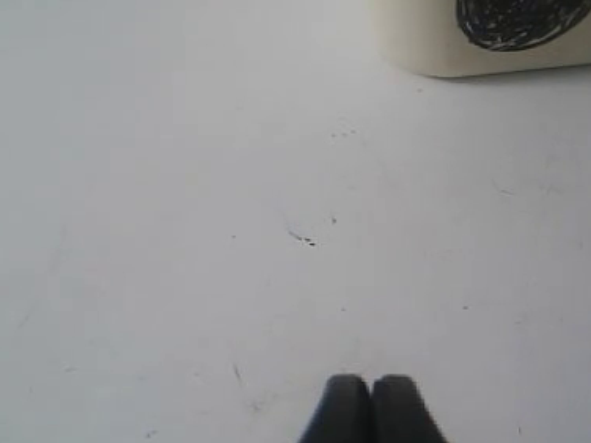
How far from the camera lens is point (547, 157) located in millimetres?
342

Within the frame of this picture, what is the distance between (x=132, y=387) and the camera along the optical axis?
27.8 cm

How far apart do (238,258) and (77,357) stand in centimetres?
7.1

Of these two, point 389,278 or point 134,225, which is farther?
point 134,225

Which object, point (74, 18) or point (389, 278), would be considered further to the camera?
point (74, 18)

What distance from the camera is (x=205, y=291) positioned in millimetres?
308

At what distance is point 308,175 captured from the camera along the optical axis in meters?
0.353

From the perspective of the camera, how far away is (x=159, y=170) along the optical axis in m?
0.369

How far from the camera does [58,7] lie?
1.643 feet

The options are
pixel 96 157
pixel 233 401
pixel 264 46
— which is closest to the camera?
pixel 233 401

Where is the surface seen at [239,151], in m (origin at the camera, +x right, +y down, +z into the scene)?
(-0.026, -0.033, 0.372)

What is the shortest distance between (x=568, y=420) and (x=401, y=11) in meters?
0.214

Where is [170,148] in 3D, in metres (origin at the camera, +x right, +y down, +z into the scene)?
(-0.060, -0.035, 0.381)

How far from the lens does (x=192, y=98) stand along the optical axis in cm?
41.1

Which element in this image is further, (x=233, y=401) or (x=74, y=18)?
(x=74, y=18)

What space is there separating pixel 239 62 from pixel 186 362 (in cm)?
20.3

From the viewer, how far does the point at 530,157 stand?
34.4 cm

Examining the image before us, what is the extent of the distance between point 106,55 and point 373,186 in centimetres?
19.5

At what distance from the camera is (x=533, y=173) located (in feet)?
1.100

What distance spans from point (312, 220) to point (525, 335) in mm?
104

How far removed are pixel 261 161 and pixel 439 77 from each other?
106 millimetres

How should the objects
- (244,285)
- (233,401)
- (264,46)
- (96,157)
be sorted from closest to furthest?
(233,401) → (244,285) → (96,157) → (264,46)

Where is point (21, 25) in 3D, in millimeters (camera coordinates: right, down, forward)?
(-165, -118, 488)
